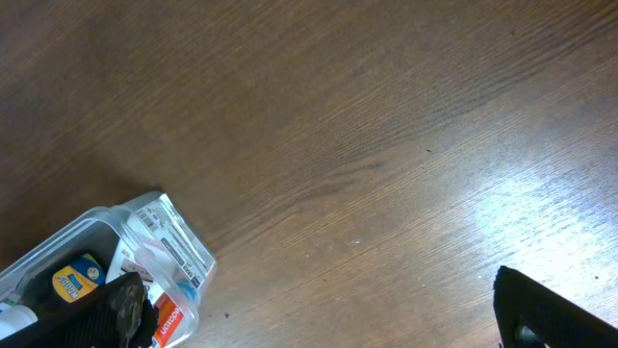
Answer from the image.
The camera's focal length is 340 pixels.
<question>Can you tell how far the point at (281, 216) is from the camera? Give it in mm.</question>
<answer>359 millimeters</answer>
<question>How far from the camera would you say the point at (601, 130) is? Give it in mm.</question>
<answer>316 millimeters</answer>
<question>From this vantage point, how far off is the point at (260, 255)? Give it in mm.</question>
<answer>372 millimeters</answer>
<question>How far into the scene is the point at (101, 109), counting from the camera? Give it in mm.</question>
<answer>344 millimeters</answer>
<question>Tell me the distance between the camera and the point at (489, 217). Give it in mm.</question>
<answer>344 millimeters</answer>
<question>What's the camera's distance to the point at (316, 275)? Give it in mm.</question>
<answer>373 millimeters</answer>
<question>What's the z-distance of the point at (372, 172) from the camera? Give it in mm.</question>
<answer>341 millimeters</answer>
